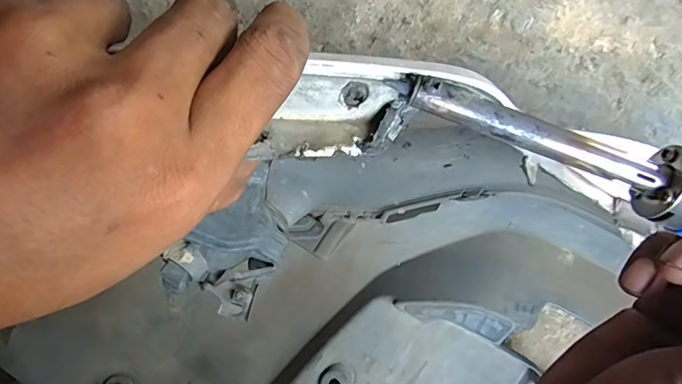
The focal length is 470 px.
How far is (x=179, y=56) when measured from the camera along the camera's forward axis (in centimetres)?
11.1

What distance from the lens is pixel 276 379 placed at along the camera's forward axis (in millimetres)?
543

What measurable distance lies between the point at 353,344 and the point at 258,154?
0.429 meters

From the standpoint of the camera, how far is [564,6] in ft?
2.057

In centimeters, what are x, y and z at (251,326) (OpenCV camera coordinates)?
(-10.5, 15.6, 55.1)

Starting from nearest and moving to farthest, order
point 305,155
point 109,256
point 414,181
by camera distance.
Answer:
point 109,256, point 305,155, point 414,181

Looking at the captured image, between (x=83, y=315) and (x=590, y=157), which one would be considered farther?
(x=83, y=315)

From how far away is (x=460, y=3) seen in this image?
0.622 meters

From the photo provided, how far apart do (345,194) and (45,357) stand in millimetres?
369

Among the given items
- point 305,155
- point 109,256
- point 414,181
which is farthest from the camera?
point 414,181

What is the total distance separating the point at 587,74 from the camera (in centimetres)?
61.1

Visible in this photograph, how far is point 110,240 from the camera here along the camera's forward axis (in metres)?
0.102

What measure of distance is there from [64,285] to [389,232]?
0.459m

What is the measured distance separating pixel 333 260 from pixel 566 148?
0.420m

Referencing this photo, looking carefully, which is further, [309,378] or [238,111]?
[309,378]

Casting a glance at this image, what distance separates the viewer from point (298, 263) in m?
0.555

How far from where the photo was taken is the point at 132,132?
9.4 centimetres

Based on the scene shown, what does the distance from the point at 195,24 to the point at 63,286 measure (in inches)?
2.81

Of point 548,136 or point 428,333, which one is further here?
point 428,333

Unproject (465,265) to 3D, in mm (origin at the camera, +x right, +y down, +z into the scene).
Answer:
(136, 80, 533)

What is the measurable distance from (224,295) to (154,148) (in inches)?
12.60

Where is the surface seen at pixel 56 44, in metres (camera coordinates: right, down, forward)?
(-0.057, -0.030, 0.090)

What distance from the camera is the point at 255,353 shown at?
1.805 ft
